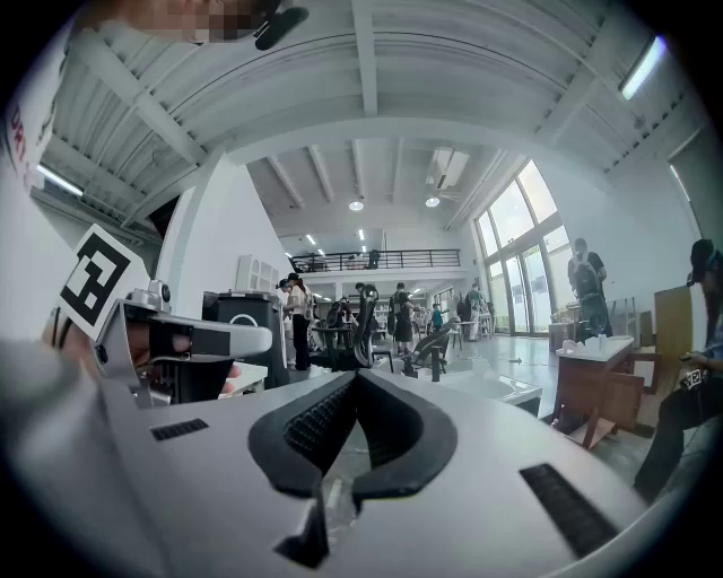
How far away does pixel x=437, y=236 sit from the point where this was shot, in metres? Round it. 6.68 m
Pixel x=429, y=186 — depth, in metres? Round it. 5.79 m
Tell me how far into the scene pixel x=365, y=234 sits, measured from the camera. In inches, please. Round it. 277 in
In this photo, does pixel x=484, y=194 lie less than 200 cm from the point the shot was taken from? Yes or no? no
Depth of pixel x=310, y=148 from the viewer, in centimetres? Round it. 442 cm
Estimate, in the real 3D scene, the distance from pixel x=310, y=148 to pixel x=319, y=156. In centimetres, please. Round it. 46 cm
